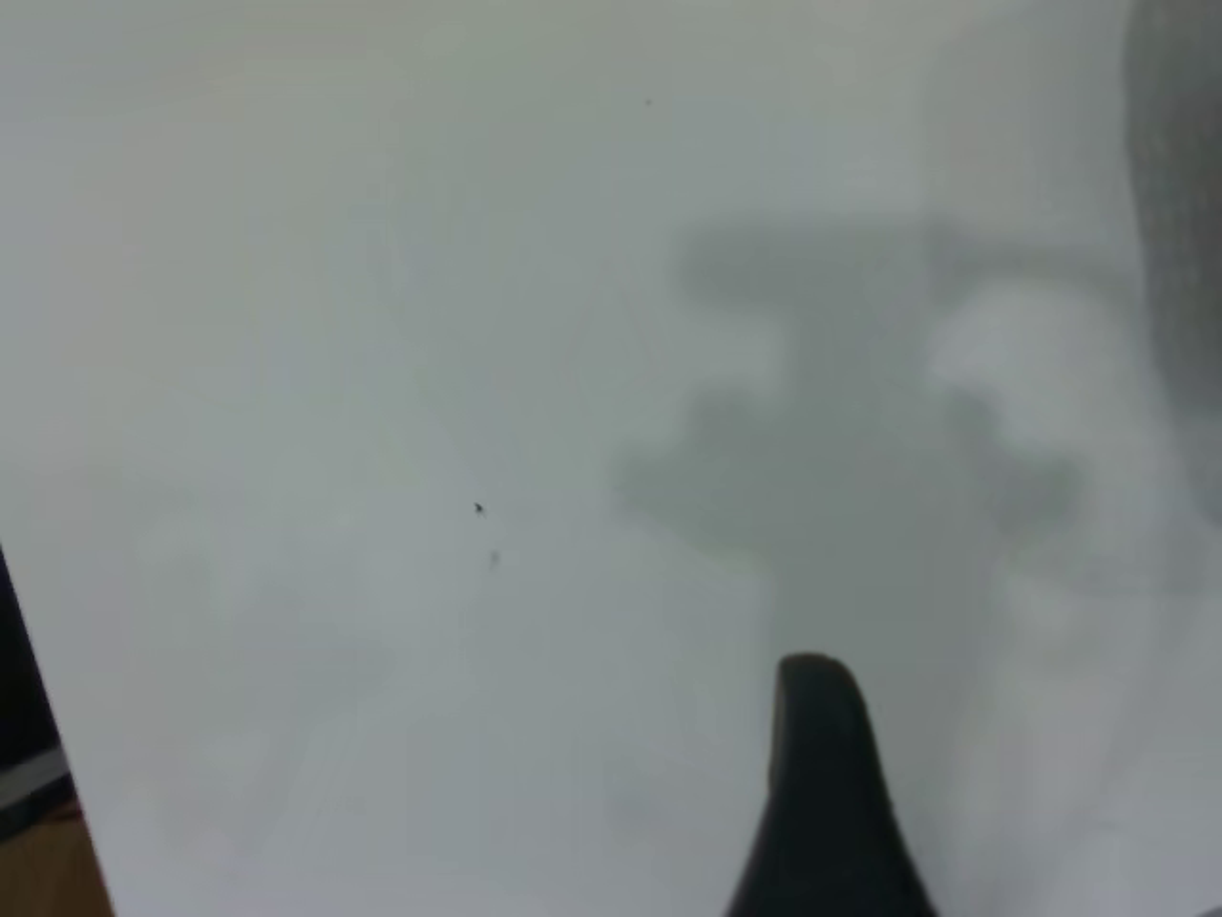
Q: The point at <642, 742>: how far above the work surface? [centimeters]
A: 0.0
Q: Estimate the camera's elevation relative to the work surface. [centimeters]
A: 43.1
